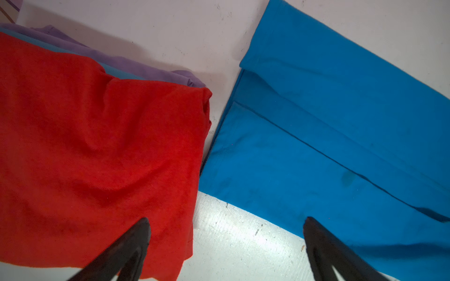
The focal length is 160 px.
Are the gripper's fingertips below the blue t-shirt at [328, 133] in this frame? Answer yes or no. Yes.
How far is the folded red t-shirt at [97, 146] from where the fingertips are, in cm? It measures 13.0 cm.
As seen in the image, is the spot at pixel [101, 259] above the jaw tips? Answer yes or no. No.
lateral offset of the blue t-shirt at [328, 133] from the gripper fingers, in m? Just about 0.142 m to the right.
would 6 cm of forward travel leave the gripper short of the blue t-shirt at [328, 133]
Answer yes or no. yes
